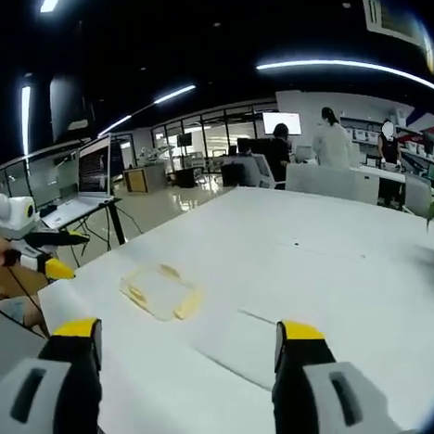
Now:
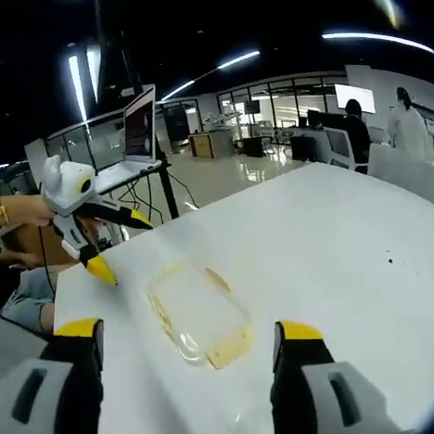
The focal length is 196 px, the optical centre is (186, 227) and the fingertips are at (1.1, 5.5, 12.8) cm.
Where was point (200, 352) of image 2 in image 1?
[168, 315]
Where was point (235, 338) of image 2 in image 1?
[189, 300]
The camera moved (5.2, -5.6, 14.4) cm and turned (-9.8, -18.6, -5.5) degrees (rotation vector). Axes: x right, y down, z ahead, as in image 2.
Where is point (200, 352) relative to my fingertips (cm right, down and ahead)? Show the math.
In image 1: (168, 315)
Lens distortion: too large to triangulate
Estimated depth ≈ 20.9 cm
Right of the camera ≈ 1.8 cm
Down from the camera ≈ 15.7 cm
From the fingertips = (right, down, depth) - fingertips = (1.8, 15.7, 20.9) - (1.1, 5.5, 12.8) = (0.7, 10.2, 8.1) cm
Would closing now pinch that exact spot? no
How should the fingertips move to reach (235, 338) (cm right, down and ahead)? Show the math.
In image 1: (189, 300)
Lens distortion: too large to triangulate
Estimated depth ≈ 21.7 cm
Right of the camera ≈ 6.3 cm
Down from the camera ≈ 14.2 cm
From the fingertips = (right, down, depth) - fingertips = (6.3, 14.2, 21.7) - (1.1, 5.5, 12.8) = (5.2, 8.7, 8.9) cm
Would closing now pinch that exact spot? no
